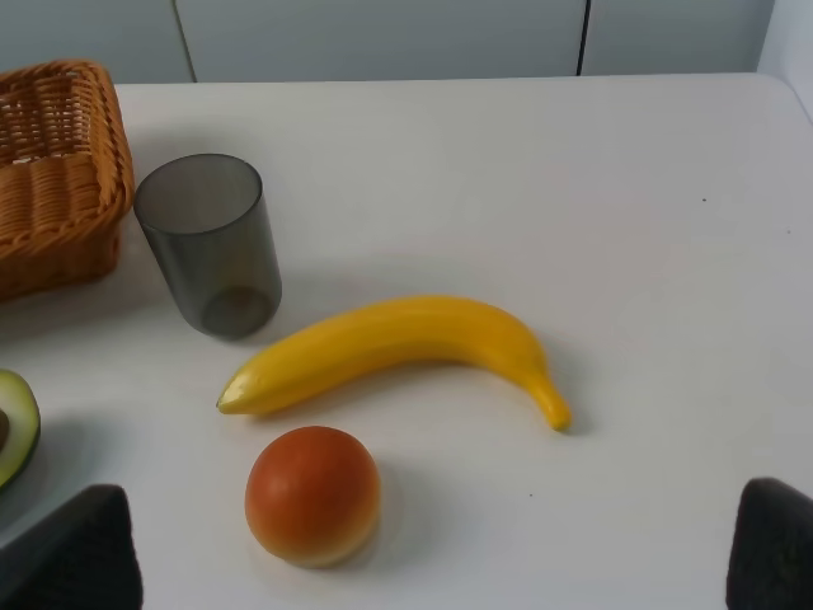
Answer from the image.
Would the orange-red fruit make it through a 0.04 m-wide passage? True or false?
False.
Depth reading at the orange-red fruit? Roughly is fine.
0.35 m.
